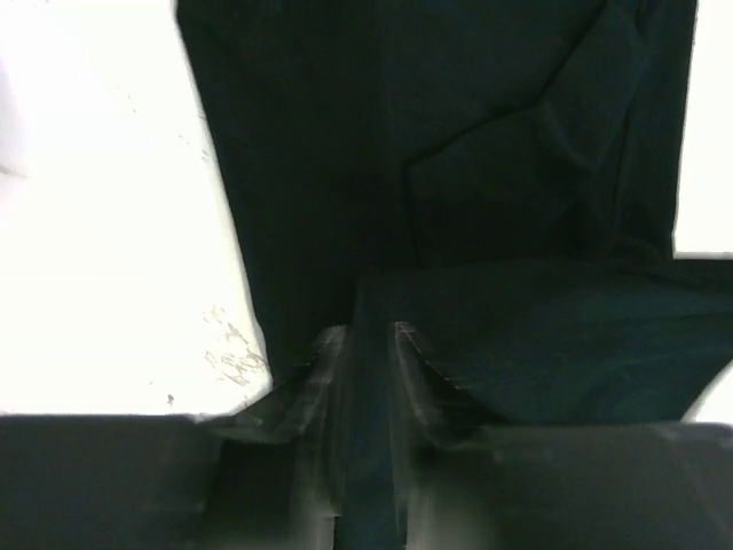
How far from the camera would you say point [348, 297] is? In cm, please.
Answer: 23.9 cm
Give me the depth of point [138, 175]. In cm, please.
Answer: 20.4 cm
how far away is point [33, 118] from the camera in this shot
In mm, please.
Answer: 186 mm
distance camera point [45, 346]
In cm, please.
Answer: 20.4 cm
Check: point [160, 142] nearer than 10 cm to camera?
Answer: no
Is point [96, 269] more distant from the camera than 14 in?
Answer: no
